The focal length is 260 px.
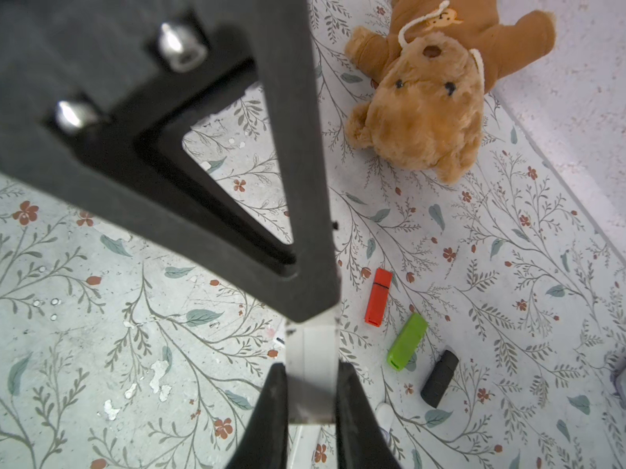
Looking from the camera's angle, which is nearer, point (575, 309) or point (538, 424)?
point (538, 424)

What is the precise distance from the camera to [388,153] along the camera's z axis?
28.5 cm

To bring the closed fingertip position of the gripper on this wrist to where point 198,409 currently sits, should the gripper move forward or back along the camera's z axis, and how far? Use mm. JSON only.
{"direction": "forward", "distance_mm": 130}

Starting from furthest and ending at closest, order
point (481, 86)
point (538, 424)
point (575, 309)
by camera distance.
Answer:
point (575, 309)
point (538, 424)
point (481, 86)

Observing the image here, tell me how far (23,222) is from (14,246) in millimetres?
19

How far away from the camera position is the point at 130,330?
228 mm

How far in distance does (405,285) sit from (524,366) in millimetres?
167

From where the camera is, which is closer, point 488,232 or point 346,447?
point 346,447

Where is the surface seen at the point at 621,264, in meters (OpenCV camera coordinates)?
(0.442, 0.039, 0.378)

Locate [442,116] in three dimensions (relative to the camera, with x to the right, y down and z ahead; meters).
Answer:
(0.123, -0.105, 0.248)

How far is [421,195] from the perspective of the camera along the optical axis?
0.33 m

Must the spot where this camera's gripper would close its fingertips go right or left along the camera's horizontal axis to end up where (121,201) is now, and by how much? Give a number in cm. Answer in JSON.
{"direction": "left", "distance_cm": 3.9}

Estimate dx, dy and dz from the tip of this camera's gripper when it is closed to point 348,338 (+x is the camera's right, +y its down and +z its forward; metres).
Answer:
(0.035, 0.049, 0.172)

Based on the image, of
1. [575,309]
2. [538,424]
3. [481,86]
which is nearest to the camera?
[481,86]

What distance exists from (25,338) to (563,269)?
22.98 inches

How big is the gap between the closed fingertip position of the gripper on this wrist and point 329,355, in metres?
0.02

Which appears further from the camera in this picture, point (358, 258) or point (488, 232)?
point (488, 232)

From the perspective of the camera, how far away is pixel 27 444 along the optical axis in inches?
7.77

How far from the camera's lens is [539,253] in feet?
1.14

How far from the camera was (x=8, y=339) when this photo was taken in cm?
20.8

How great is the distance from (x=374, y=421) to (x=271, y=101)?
0.08 m

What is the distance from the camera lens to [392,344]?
276 mm

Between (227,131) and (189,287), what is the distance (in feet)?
0.52

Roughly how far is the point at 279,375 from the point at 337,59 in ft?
1.22

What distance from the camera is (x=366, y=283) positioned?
0.28 m

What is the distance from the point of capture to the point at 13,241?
223 millimetres

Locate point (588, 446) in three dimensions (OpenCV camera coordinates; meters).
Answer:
(0.309, 0.222, 0.300)
